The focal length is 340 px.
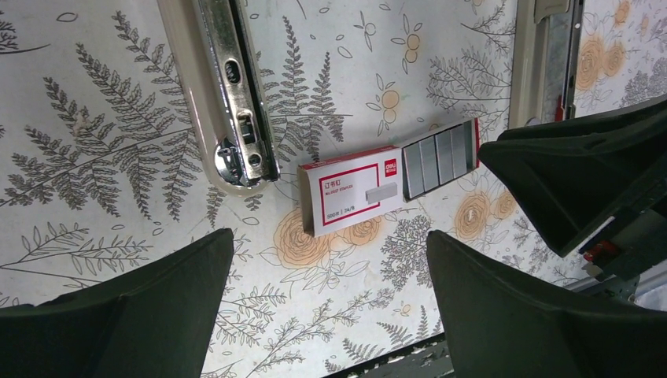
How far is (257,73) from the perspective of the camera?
141 millimetres

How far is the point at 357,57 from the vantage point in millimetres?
189

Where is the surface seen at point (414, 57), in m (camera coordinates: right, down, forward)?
(0.049, -0.083, 0.207)

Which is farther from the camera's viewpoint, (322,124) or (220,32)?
(322,124)

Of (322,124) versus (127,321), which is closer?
(127,321)

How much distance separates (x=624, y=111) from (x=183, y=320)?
0.215 meters

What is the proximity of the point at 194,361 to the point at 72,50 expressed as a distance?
5.00 inches

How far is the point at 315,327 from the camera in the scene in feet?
0.747

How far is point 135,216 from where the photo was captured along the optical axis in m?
0.158

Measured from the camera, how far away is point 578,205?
172 millimetres

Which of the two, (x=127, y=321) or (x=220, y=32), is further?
(x=220, y=32)

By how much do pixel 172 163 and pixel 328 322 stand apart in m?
0.145

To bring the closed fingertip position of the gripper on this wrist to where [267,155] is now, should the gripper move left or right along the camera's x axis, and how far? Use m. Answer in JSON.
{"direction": "left", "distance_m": 0.028}

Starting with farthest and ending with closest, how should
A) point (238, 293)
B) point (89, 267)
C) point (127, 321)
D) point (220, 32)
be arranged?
point (238, 293), point (89, 267), point (220, 32), point (127, 321)

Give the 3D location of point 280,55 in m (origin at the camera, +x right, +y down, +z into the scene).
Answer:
(-0.028, -0.069, 0.169)

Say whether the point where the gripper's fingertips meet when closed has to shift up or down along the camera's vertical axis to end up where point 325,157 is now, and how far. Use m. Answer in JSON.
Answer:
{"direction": "up", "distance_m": 0.039}

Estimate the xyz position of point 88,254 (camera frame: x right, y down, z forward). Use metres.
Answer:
(-0.113, 0.028, 0.153)

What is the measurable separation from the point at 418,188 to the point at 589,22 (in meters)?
0.214

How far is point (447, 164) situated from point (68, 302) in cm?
21.2

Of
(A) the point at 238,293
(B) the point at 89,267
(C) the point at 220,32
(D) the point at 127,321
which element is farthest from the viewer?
(A) the point at 238,293

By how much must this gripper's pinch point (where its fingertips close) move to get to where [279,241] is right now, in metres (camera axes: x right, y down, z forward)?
(-0.030, 0.010, 0.048)

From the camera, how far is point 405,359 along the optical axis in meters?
0.282

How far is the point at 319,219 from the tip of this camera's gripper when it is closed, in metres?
0.033

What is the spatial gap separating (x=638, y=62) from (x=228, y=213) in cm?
40.9

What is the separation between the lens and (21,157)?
133 mm

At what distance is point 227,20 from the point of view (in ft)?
0.429

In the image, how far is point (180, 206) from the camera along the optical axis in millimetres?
166
